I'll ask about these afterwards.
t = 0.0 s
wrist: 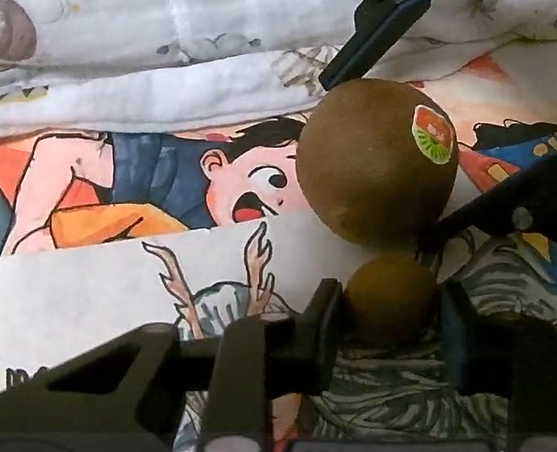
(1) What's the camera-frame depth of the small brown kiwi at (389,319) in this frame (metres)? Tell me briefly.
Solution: 0.15 meters.
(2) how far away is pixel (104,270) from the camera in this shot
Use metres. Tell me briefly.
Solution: 0.17 meters from the camera.
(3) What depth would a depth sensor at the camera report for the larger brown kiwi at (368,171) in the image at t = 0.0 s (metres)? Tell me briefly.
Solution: It's about 0.16 meters away.
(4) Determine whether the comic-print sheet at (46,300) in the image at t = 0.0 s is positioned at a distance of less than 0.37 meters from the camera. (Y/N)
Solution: Y
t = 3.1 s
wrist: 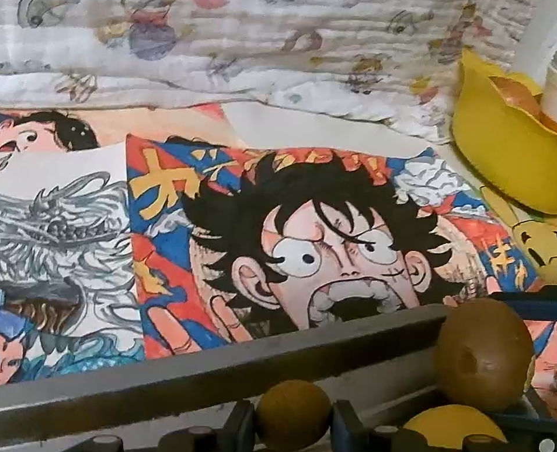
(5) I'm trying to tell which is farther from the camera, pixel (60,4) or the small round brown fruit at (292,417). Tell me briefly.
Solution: I'd go with pixel (60,4).
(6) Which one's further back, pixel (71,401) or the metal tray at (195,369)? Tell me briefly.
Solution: The metal tray at (195,369) sits farther back.
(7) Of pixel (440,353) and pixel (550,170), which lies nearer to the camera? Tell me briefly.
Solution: That's pixel (440,353).
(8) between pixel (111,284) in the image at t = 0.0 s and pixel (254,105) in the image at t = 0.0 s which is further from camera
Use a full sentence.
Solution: Pixel (254,105) in the image at t = 0.0 s lies farther out.
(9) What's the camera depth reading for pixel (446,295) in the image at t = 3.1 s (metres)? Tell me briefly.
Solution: About 0.26 meters.
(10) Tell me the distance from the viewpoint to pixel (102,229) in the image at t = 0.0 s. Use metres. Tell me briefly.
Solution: Estimated at 0.18 meters.
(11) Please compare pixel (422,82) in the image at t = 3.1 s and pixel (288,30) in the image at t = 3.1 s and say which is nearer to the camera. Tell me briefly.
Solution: Looks like pixel (288,30) in the image at t = 3.1 s.
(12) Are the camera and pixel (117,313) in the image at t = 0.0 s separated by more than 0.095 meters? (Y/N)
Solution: Y
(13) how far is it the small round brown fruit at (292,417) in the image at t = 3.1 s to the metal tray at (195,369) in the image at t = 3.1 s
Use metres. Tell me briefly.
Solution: My estimate is 0.05 meters.
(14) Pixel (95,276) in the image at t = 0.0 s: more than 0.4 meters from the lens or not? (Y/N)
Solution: N
